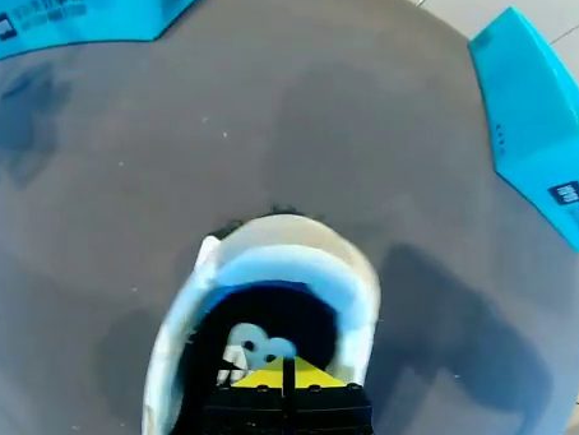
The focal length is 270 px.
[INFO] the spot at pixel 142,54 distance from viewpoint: 20.1 centimeters
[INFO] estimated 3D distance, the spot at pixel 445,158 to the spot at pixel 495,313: 17.6 centimeters
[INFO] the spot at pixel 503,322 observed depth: 21.7 centimeters
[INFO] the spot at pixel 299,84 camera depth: 22.2 centimeters
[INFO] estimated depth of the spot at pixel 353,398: 7.1 centimeters
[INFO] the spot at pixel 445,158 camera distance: 24.1 centimeters
